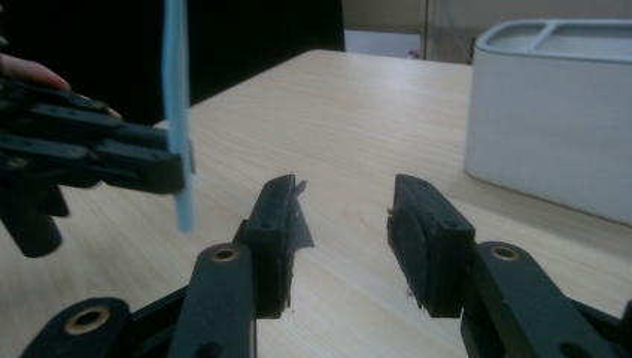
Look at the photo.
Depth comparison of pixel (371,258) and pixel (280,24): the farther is pixel (280,24).
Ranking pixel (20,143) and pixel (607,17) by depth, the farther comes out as pixel (607,17).
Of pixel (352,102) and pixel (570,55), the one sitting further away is pixel (352,102).
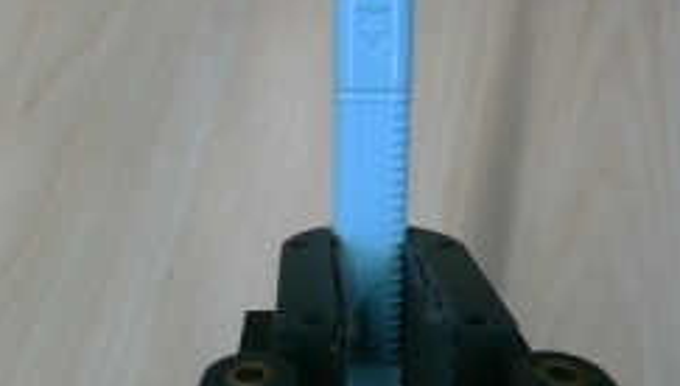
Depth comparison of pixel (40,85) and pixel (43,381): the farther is pixel (40,85).
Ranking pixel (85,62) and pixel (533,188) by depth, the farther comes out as pixel (85,62).
